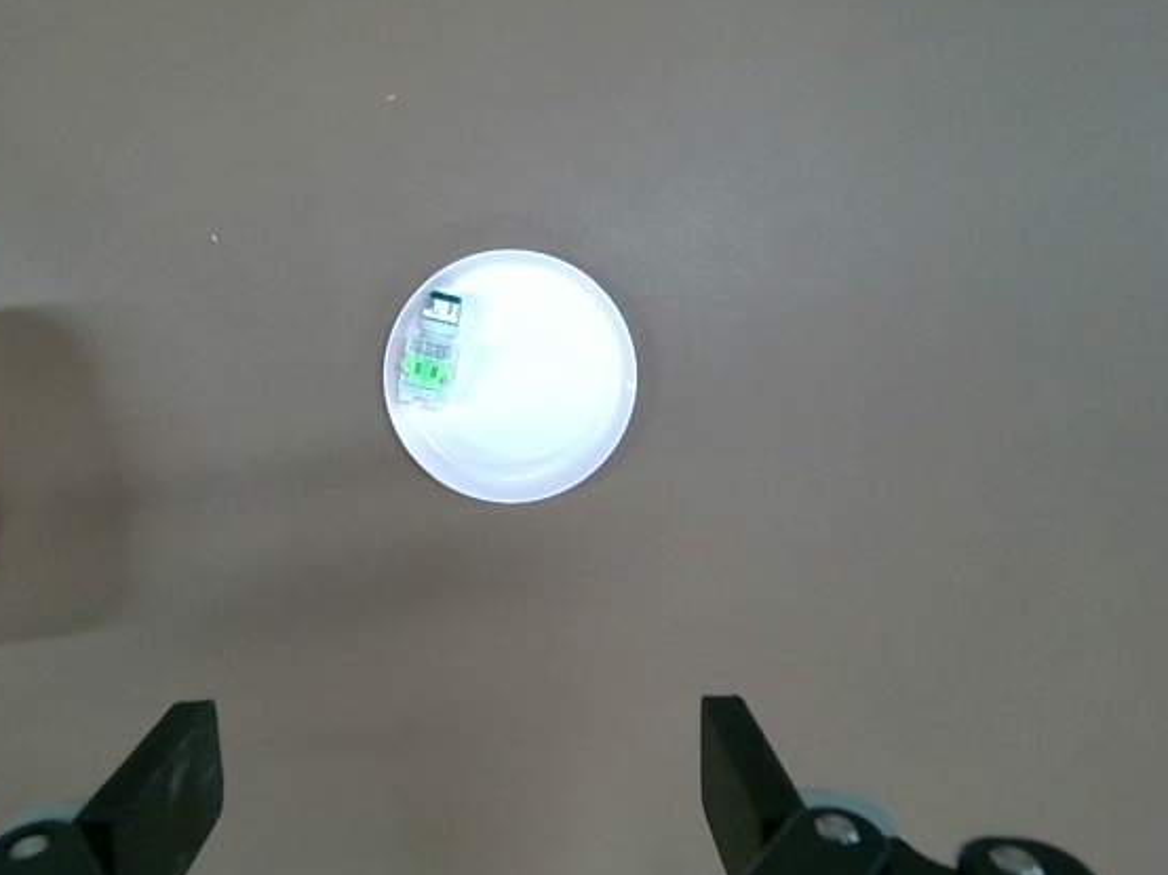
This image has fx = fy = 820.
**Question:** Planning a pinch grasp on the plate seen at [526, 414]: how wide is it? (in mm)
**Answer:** Close to 183 millimeters.

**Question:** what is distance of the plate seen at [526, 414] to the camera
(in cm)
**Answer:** Roughly 61 centimeters.

